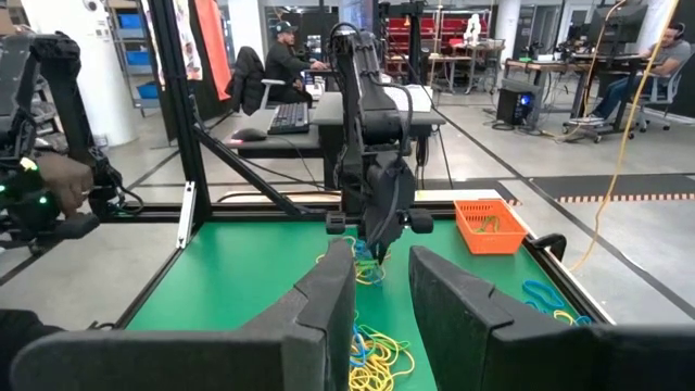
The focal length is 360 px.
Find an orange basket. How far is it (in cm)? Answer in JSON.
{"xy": [489, 212], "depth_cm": 81.1}
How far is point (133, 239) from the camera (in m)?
2.417
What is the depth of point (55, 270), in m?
2.094
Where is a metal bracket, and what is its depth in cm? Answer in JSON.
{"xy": [189, 190], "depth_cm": 78.2}
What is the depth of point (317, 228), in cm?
80.7
